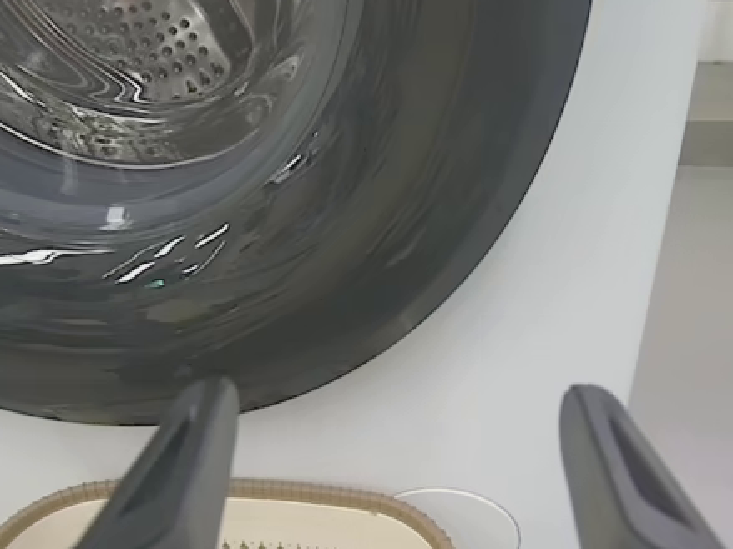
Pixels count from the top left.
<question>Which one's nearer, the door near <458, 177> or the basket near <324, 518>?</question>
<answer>The door</answer>
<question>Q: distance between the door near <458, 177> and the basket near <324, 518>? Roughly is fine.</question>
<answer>Approximately 26 cm</answer>
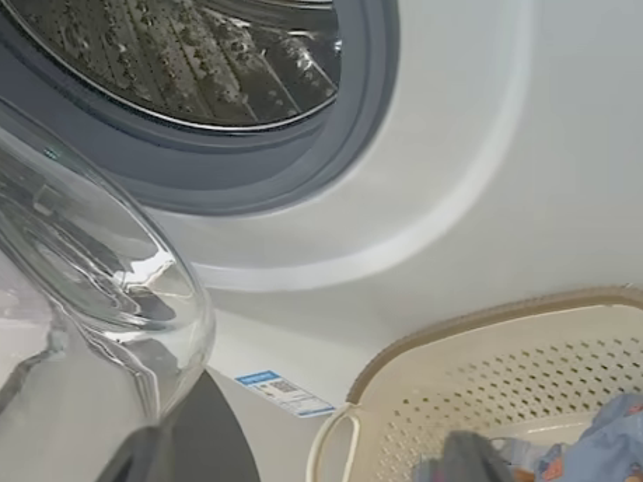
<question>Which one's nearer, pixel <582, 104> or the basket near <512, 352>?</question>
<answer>Pixel <582, 104></answer>
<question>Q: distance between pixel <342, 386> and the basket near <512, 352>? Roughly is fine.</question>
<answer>Approximately 22 cm</answer>
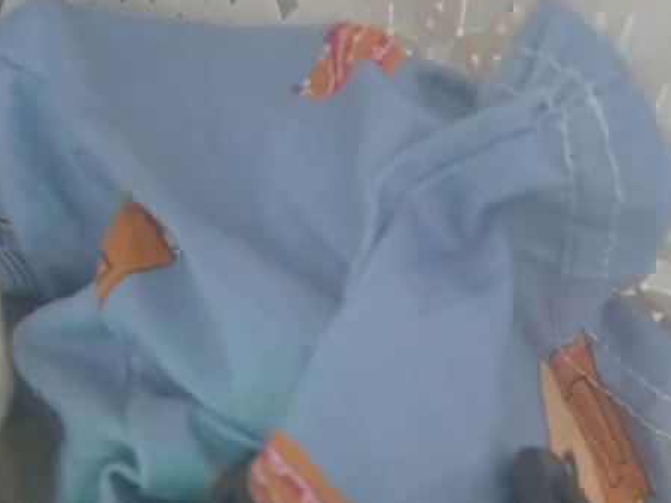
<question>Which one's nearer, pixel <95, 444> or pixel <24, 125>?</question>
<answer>Pixel <95, 444></answer>
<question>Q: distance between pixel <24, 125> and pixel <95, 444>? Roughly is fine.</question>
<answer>Approximately 6 cm</answer>
